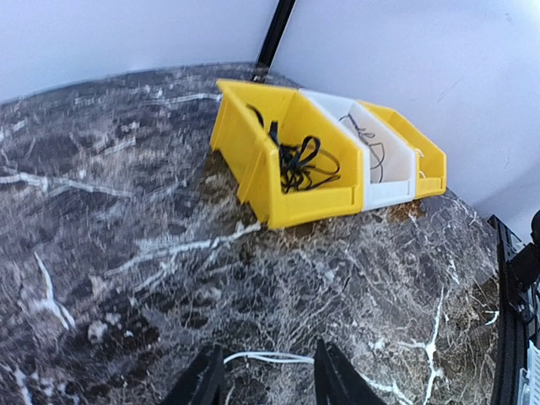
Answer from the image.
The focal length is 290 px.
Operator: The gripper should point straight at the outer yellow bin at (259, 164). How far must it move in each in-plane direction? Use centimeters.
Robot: 0.7 left, 1.7 up
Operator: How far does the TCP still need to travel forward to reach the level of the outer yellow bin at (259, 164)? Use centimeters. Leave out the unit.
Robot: 18.1
